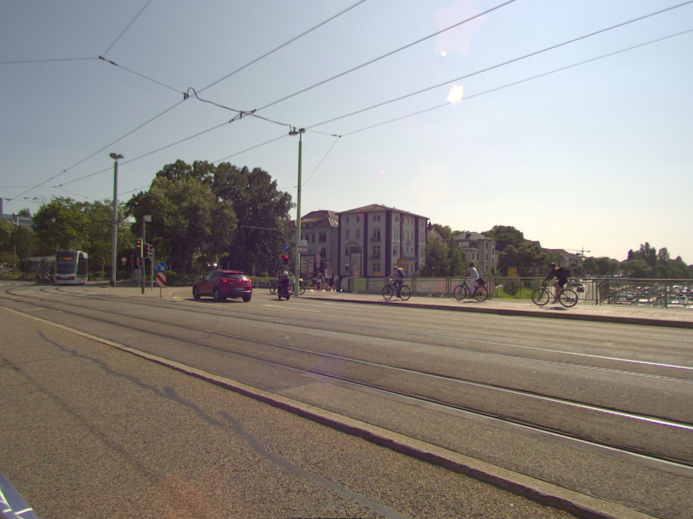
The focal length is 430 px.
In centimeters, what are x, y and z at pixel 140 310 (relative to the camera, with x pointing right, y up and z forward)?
(-713, -171, 1471)

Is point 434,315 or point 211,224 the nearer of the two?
point 434,315

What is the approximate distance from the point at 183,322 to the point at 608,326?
1162cm

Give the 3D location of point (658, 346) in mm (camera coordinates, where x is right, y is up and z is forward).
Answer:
(6136, -1665, 8746)

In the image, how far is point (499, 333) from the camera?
10.5 meters

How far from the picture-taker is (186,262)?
56.0m

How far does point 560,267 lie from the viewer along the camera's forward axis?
1730 centimetres

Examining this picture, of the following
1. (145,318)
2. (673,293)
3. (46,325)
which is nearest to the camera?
(46,325)

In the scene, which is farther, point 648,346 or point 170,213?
point 170,213

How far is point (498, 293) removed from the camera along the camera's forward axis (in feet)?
63.5

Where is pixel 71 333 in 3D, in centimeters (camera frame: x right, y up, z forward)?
(-603, -158, 926)

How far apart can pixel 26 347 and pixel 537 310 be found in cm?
1474

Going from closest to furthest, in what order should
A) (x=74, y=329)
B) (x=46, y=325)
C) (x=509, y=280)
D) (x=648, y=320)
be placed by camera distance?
(x=74, y=329) < (x=46, y=325) < (x=648, y=320) < (x=509, y=280)

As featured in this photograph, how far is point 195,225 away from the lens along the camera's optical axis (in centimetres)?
5022

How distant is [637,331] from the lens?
37.4ft

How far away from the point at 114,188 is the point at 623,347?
44.8 m

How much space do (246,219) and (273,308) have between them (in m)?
58.1

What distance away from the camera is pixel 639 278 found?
1784cm

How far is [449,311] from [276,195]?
200 ft

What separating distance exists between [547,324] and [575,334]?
2.34 metres

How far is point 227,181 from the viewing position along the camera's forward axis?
75859 mm

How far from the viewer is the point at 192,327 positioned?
10412mm

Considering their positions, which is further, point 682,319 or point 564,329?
point 682,319
